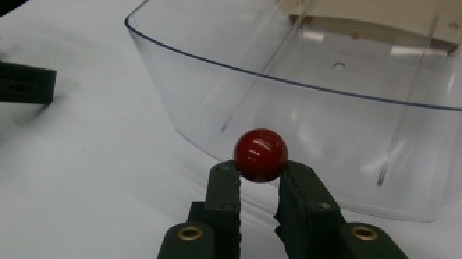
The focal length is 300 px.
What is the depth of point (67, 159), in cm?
18.3
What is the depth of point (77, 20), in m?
0.280
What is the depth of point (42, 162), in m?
0.185
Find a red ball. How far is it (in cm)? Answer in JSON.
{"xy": [260, 155], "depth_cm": 9.3}
